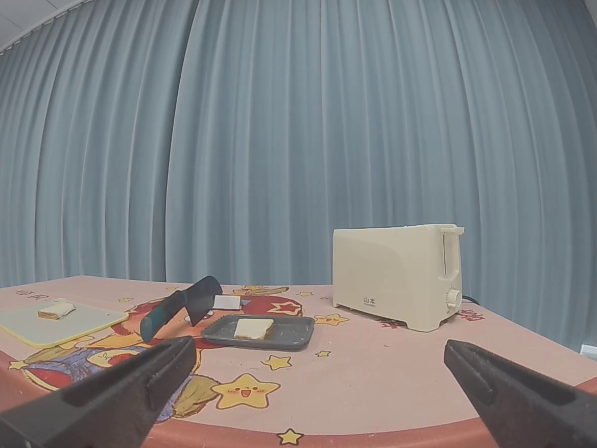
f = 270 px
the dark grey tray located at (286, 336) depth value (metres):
0.364
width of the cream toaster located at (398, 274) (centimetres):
14.9
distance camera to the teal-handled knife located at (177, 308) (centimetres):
35.6
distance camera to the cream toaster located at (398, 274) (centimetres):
40.2
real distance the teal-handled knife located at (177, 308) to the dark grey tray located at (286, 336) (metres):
0.167
